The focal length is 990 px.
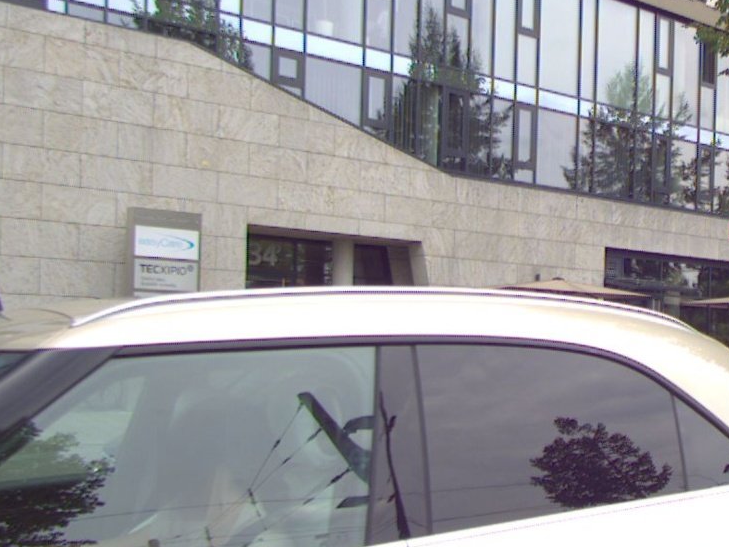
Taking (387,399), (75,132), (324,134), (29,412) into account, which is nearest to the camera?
(29,412)

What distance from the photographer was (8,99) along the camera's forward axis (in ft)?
59.0

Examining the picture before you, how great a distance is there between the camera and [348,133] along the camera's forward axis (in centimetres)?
2103

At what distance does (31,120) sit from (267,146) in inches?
164

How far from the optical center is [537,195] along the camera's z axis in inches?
924

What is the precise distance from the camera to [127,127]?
18913mm

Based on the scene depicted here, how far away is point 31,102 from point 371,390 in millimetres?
17248

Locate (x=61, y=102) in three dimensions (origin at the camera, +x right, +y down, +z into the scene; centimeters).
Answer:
(-499, -275, 1840)

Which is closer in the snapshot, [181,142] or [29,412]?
[29,412]

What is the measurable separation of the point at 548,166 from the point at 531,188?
561 cm

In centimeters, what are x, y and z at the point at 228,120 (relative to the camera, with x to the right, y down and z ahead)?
(-245, -275, 1982)

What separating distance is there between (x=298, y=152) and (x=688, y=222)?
37.5ft

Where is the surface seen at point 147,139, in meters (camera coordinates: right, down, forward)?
(-3.77, -2.28, 19.07)

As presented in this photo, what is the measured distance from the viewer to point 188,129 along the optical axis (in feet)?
63.7

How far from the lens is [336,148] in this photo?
68.6 ft

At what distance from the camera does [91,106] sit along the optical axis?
61.1 ft

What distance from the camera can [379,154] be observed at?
2137 cm

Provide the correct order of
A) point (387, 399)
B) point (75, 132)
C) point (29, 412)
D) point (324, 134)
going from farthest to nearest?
point (324, 134)
point (75, 132)
point (387, 399)
point (29, 412)

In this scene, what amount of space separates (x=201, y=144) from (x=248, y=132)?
957 mm

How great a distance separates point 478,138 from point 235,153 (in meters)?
6.26

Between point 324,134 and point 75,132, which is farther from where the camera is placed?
point 324,134

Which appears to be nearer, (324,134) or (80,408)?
(80,408)

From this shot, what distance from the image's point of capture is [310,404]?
2.22 meters
